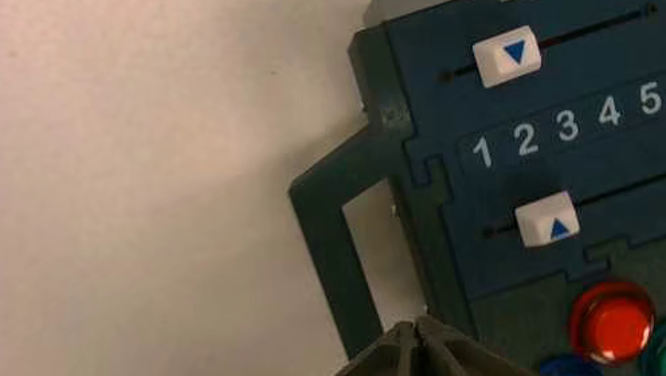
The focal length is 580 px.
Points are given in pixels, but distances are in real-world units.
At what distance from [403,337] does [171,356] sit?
0.212 m

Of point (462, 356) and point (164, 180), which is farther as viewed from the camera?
point (164, 180)

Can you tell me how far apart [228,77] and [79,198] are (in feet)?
0.302

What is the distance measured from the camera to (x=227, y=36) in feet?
0.905

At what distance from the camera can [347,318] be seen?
20.5 centimetres

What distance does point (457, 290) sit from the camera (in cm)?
20.3

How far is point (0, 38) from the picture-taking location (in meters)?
0.276

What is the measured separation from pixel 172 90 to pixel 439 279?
0.156 meters

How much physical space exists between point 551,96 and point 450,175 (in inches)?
1.67

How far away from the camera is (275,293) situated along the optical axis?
29.5 centimetres

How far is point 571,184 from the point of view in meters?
0.198

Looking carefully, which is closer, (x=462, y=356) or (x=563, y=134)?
(x=462, y=356)

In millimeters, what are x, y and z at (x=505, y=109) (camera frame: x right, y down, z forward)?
(58, -26, 194)

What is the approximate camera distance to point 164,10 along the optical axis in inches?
10.80

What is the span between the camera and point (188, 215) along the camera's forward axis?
0.288 m

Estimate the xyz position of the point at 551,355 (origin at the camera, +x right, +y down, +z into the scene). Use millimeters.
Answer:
(82, 62, 207)

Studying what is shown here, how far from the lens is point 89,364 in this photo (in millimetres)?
299

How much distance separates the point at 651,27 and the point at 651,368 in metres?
0.123

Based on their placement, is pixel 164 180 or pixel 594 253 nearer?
pixel 594 253

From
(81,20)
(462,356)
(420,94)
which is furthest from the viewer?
(81,20)

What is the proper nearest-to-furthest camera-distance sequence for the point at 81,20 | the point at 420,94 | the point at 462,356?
the point at 462,356 → the point at 420,94 → the point at 81,20

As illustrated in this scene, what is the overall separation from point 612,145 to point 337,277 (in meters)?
0.106

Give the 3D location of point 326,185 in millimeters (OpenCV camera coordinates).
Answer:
(-2, 0, 198)
